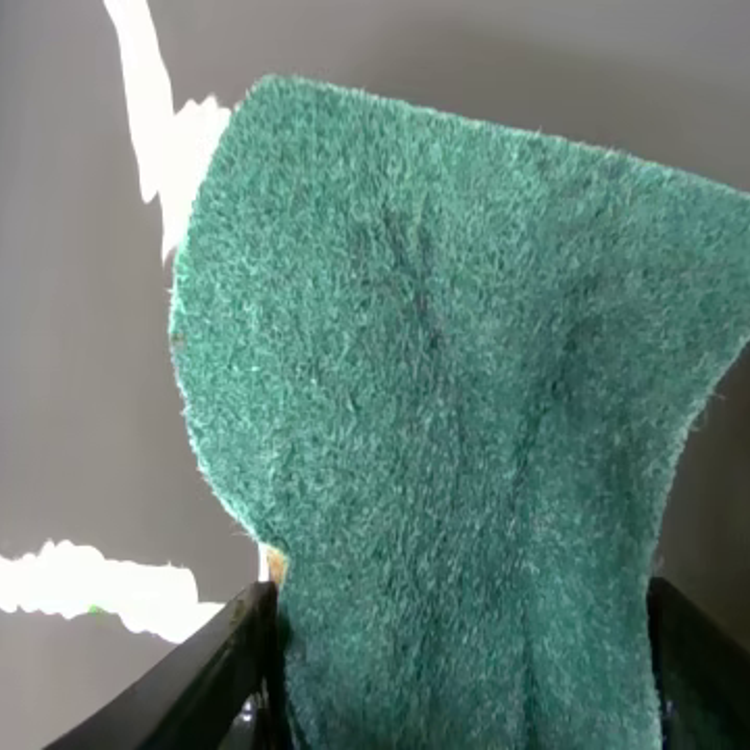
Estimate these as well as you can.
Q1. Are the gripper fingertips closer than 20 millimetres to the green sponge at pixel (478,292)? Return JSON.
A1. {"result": false}

